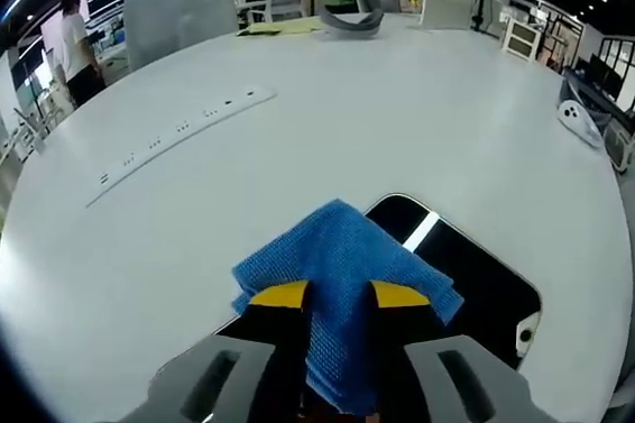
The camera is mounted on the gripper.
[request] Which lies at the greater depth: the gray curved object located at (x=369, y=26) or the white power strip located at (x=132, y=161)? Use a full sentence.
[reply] Between the gray curved object located at (x=369, y=26) and the white power strip located at (x=132, y=161), the more distant from the lens is the gray curved object.
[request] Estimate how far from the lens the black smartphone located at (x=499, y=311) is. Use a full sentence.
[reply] Seen from the camera, the black smartphone located at (x=499, y=311) lies at a depth of 11.1 centimetres.
